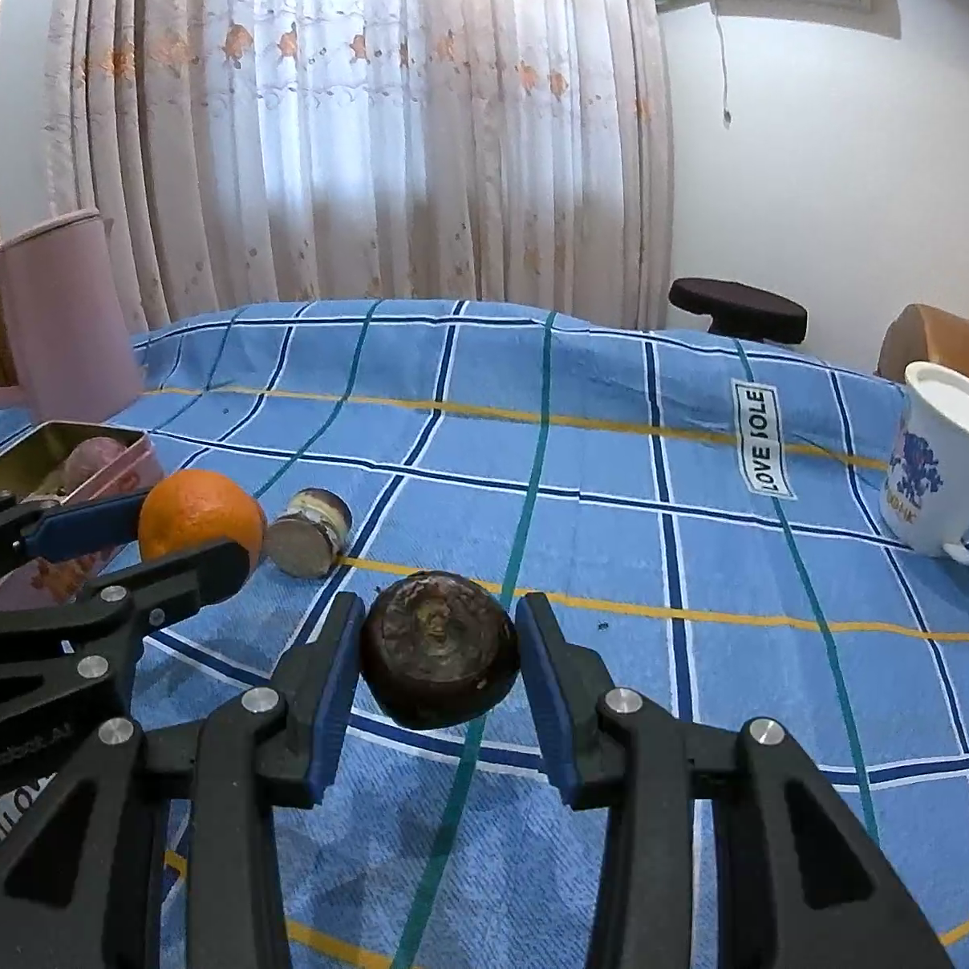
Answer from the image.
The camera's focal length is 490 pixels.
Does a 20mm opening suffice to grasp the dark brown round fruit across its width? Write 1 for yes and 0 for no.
0
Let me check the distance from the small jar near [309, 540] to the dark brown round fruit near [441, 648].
~123mm
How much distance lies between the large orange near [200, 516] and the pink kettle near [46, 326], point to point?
~393mm
